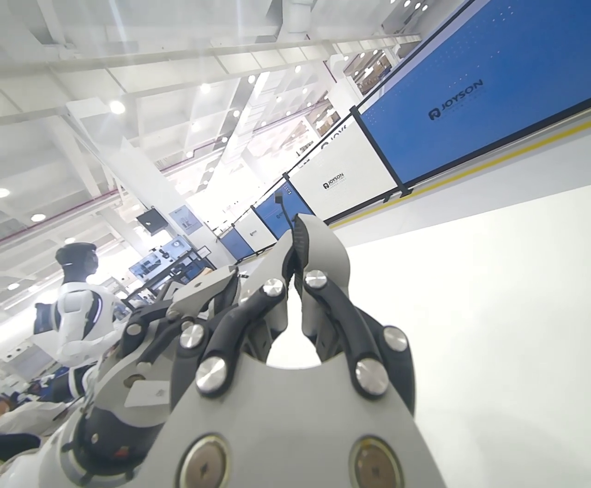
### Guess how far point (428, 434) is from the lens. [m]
0.189 m

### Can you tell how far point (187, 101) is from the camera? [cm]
378.4 cm

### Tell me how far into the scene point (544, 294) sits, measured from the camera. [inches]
8.6 in

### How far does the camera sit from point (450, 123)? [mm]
1880 mm

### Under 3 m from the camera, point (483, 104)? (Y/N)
Y

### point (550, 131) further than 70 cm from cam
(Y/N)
Y

